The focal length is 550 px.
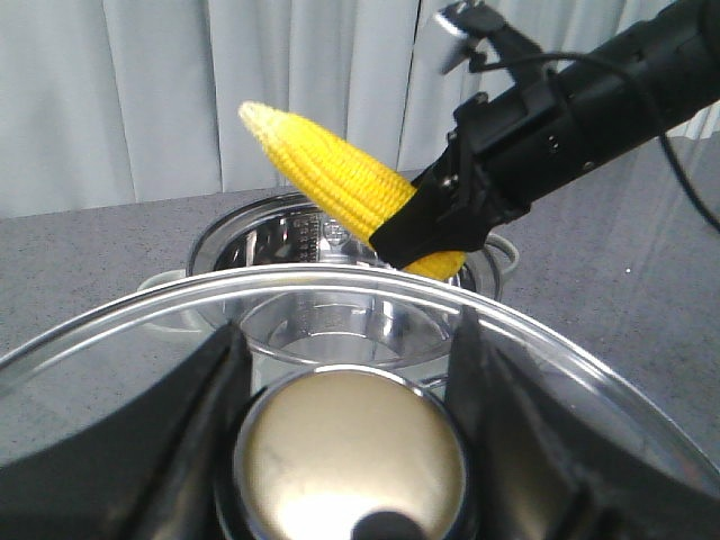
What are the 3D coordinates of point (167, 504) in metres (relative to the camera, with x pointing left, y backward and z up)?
(0.024, -0.068, -0.032)

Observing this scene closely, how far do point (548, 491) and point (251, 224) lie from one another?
42.3 centimetres

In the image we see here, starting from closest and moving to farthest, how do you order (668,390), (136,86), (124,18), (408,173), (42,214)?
(668,390)
(124,18)
(136,86)
(42,214)
(408,173)

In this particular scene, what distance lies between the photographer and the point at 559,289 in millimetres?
644

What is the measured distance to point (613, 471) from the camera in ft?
0.217

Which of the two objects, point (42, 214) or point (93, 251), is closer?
point (93, 251)

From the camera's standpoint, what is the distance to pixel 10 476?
0.200 ft

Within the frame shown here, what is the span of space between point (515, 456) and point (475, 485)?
0.46 inches

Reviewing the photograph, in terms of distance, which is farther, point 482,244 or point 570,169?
point 482,244

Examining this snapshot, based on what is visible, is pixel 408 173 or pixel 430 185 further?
pixel 408 173

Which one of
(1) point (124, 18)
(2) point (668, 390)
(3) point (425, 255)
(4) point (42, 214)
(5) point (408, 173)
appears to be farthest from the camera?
(5) point (408, 173)

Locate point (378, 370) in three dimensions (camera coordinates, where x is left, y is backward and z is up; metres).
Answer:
(-0.003, -0.101, -0.023)

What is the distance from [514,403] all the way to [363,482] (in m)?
0.026

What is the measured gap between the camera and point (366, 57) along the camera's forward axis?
0.768 meters

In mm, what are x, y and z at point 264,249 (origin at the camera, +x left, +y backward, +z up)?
(86, -491, -4)

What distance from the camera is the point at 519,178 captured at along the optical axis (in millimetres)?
302

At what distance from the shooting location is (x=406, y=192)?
343mm

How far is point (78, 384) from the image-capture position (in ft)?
1.518

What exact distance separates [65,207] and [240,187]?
0.223 m

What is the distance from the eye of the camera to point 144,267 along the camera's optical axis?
2.047ft

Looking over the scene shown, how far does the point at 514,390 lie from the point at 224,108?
69.2 cm

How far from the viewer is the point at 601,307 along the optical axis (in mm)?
619

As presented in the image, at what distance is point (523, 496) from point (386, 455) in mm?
22
